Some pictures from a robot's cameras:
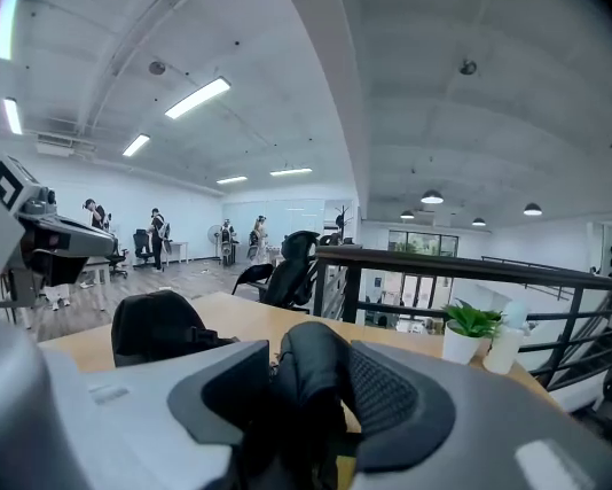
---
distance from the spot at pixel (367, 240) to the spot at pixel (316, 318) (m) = 7.11
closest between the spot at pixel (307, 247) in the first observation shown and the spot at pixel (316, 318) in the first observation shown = spot at pixel (316, 318) in the first observation shown
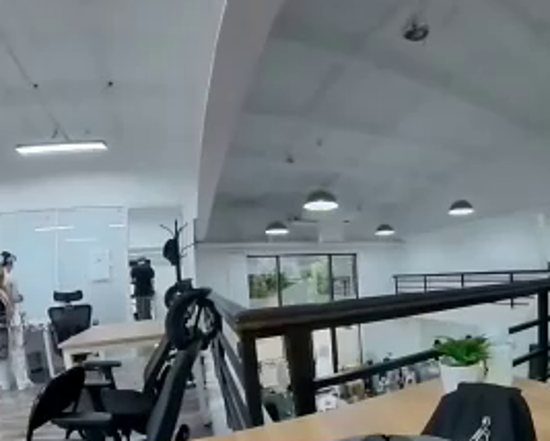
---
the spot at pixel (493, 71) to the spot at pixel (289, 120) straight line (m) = 3.11
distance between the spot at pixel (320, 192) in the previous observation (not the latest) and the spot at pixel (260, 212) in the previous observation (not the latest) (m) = 2.06
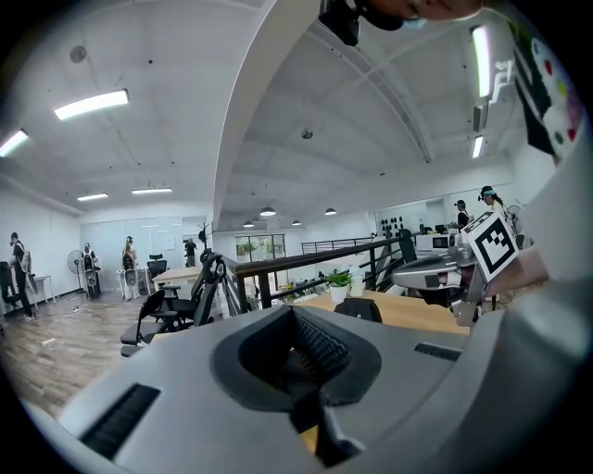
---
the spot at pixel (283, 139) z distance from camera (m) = 3.11
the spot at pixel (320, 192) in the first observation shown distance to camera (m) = 5.42
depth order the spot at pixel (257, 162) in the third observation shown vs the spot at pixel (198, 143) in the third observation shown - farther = spot at pixel (257, 162) in the third observation shown
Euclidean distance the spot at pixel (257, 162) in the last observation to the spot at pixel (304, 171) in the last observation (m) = 1.77
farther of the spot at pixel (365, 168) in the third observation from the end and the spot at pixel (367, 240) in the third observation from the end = spot at pixel (367, 240) in the third observation from the end
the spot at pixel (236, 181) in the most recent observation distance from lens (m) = 4.76
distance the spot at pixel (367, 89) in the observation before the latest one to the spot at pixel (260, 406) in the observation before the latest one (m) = 4.38
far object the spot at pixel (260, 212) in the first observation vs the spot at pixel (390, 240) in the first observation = spot at pixel (390, 240) in the first observation
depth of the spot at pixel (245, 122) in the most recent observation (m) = 0.98
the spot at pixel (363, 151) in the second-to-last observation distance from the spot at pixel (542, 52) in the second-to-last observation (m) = 3.62
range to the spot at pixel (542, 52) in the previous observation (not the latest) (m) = 2.71
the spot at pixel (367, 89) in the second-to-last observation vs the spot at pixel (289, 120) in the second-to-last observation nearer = spot at pixel (367, 89) in the second-to-last observation
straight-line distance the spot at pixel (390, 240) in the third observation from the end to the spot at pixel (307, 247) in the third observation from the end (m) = 6.98
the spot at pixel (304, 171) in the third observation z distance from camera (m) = 4.85
